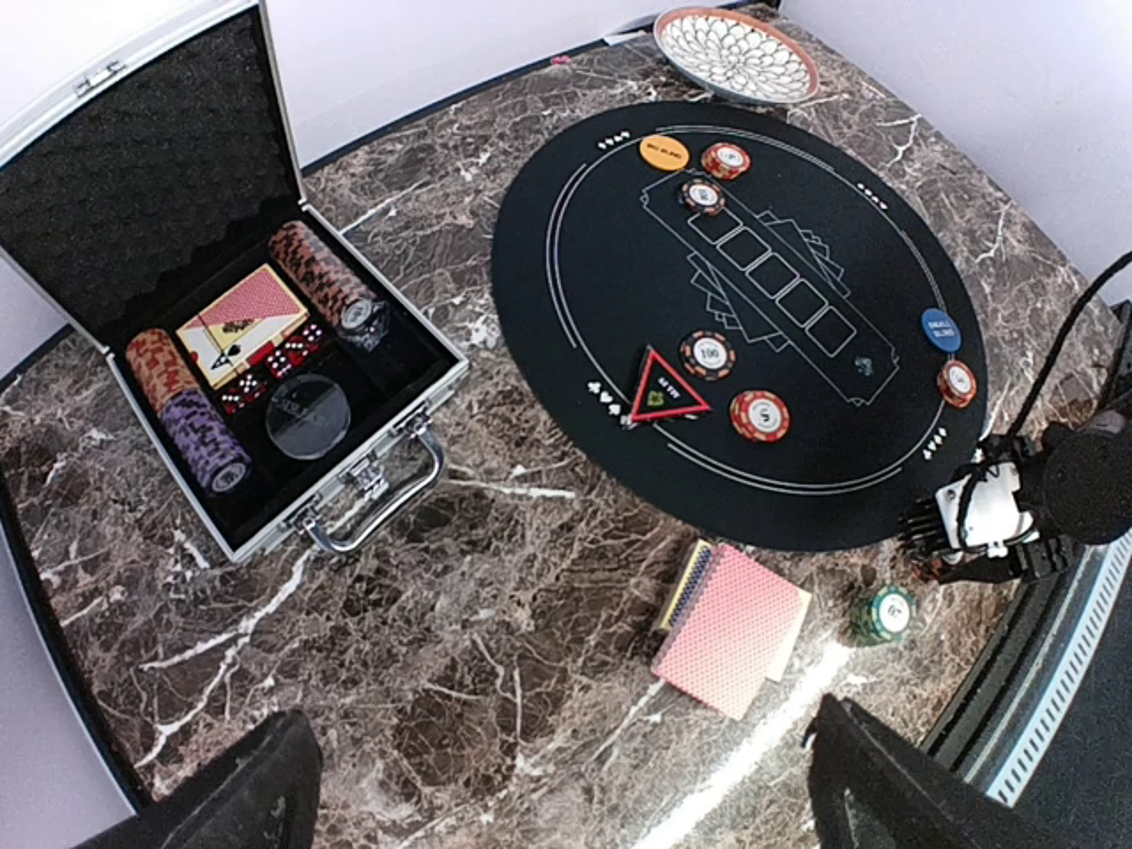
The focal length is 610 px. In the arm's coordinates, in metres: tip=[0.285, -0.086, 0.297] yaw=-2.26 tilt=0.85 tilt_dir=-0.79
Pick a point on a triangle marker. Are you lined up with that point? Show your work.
Triangle marker: at (665, 397)
Going straight down, the gripper lands at: (512, 703)
Gap right in the picture ≈ 0.111 m
Gap up in the picture ≈ 0.210 m
Picture right, in the arm's axes = (cos(yaw), sin(yaw)) = (cos(-2.26), sin(-2.26)) = (-0.636, -0.772)
Picture up, in the arm's axes = (-sin(yaw), cos(yaw)) = (0.772, -0.636)
Move = gap right × picture right + gap up × picture up = 0.111 × (-0.636, -0.772) + 0.210 × (0.772, -0.636) = (0.092, -0.219) m
Goal = tip + move = (0.285, -0.086) + (0.092, -0.219) = (0.377, -0.305) m
Length of the move = √(0.092² + (-0.219)²) = 0.238 m
Lined up (within 0.02 m)? 0.238 ≥ 0.02, so no
